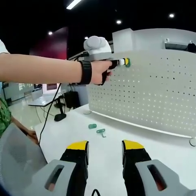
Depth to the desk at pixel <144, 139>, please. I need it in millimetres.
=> Approx. 302 millimetres.
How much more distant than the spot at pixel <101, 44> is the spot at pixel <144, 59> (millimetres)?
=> Approx. 93 millimetres.
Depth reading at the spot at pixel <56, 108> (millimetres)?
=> Approx. 2980 millimetres.
